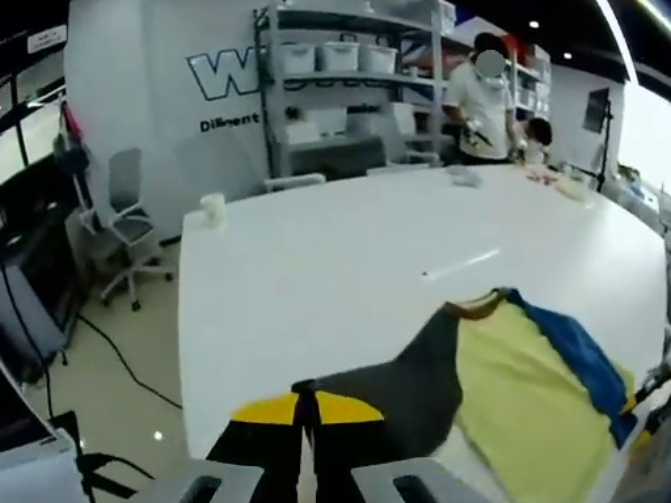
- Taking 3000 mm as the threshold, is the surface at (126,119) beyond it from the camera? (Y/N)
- N
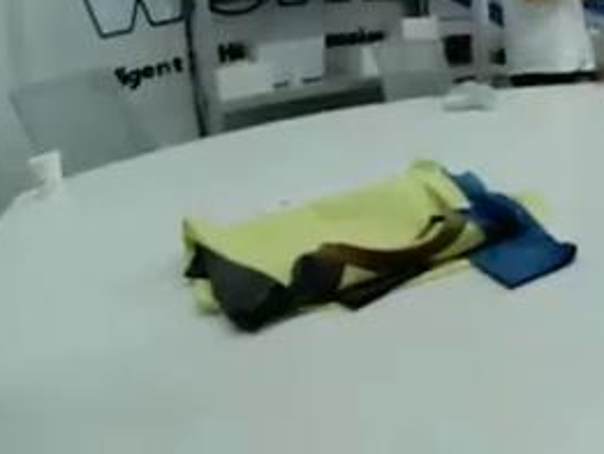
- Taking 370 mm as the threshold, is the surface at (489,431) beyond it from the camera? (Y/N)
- N
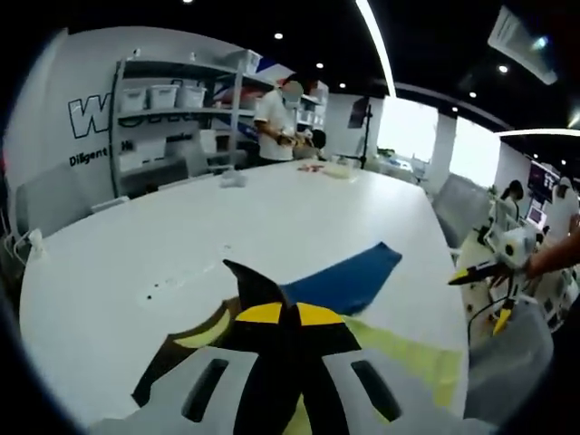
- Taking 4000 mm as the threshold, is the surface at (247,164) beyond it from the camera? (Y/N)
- N
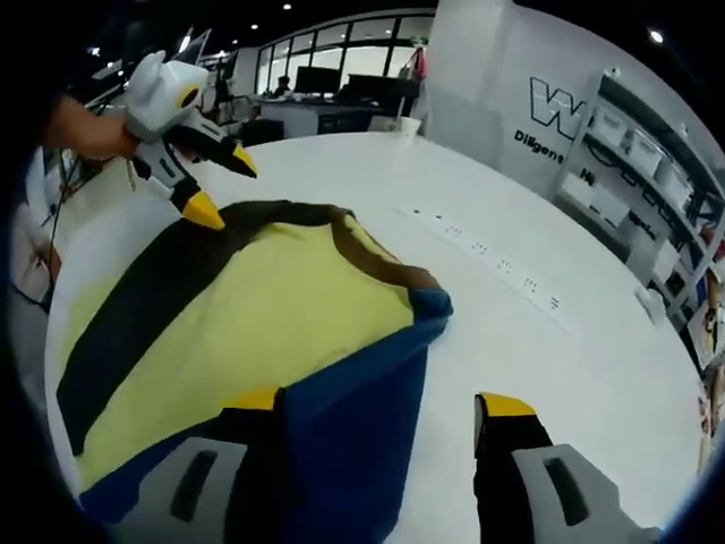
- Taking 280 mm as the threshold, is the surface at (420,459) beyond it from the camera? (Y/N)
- N
